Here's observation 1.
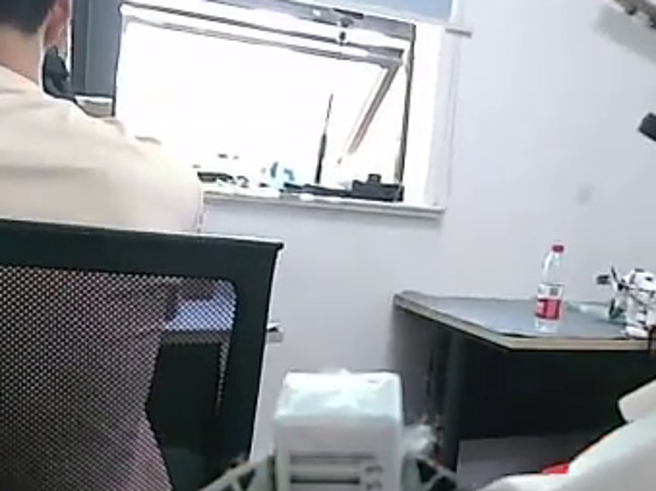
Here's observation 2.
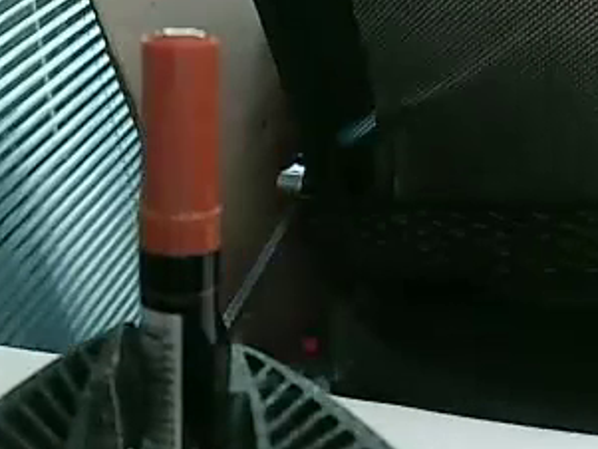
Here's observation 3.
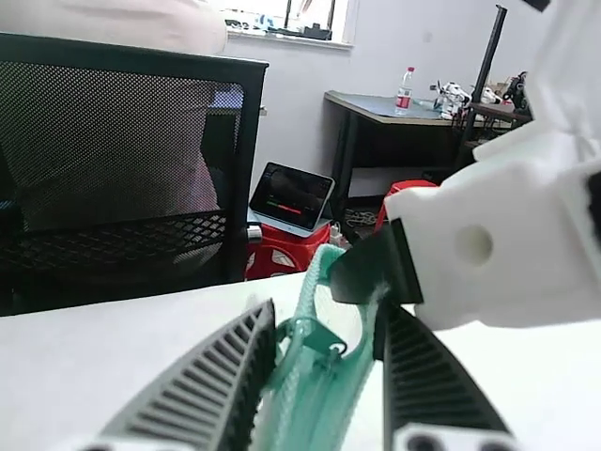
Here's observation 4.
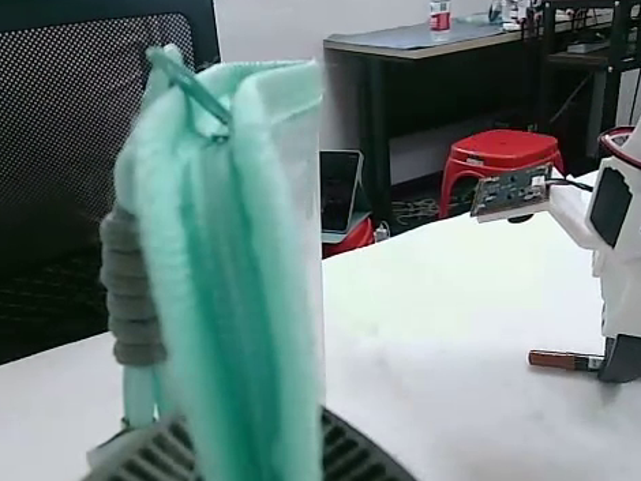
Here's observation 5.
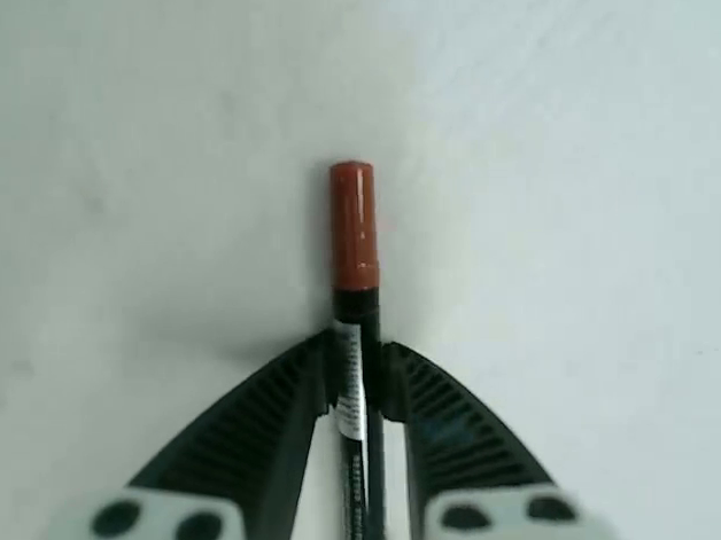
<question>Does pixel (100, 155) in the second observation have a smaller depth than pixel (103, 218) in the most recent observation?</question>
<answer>nope</answer>
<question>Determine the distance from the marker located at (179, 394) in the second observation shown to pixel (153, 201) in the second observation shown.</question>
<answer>~0.03 m</answer>
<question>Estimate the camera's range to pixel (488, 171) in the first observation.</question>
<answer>~2.73 m</answer>
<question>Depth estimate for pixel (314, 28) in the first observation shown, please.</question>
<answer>~2.54 m</answer>
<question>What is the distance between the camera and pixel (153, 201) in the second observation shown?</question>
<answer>~0.13 m</answer>
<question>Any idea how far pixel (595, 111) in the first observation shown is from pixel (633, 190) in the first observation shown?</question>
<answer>~0.31 m</answer>
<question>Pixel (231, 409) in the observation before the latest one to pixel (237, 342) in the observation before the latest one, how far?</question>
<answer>~0.01 m</answer>
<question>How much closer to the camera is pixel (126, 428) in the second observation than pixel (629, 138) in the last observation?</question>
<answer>0.02 m</answer>
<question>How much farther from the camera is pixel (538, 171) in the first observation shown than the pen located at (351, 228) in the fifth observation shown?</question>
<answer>2.67 m</answer>
